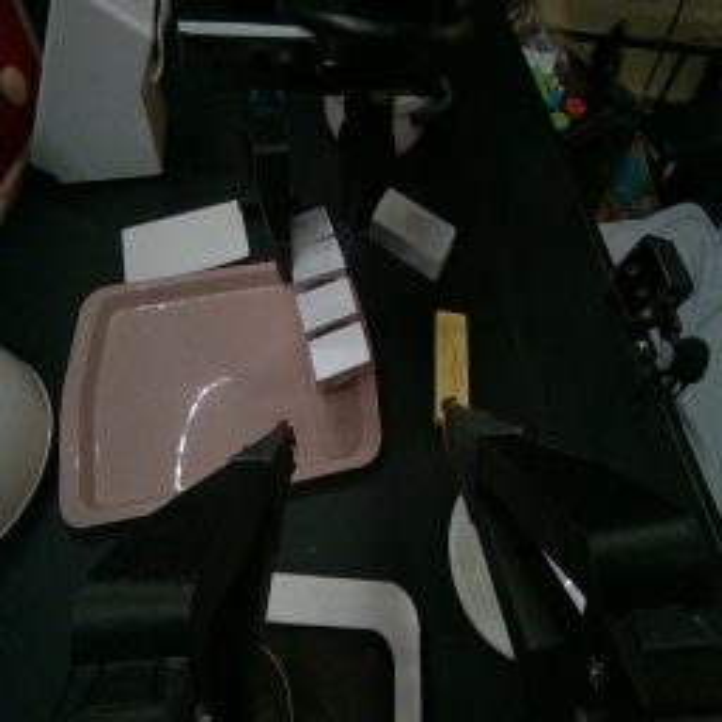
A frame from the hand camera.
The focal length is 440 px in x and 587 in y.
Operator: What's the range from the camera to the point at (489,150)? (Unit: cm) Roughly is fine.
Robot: 50
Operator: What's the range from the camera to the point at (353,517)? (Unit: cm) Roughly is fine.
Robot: 33
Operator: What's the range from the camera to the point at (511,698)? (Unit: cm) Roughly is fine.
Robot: 29
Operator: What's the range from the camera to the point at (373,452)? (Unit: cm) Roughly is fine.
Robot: 34
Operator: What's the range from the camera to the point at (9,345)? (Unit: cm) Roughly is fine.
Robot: 36
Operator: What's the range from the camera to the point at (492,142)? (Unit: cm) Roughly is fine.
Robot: 50
